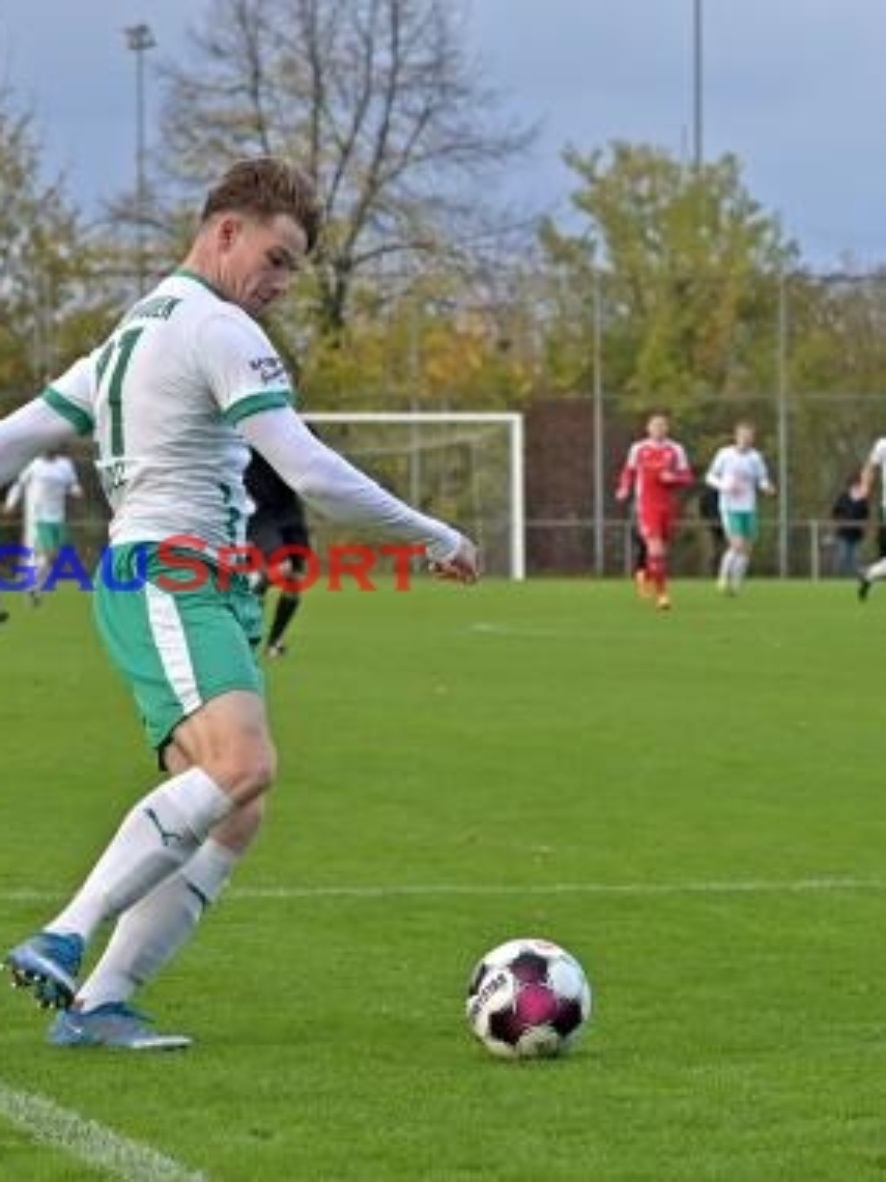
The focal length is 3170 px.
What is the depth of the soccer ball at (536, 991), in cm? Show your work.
Opposite edges: (464, 1000), (592, 999)
Real size ≈ 28.9 cm
Apparent size = √((592 - 464)² + (1000 - 999)²) = 128 px
Distance = focal length · real size / apparent size = 3170 · 28.9 / 128 = 715.7 cm
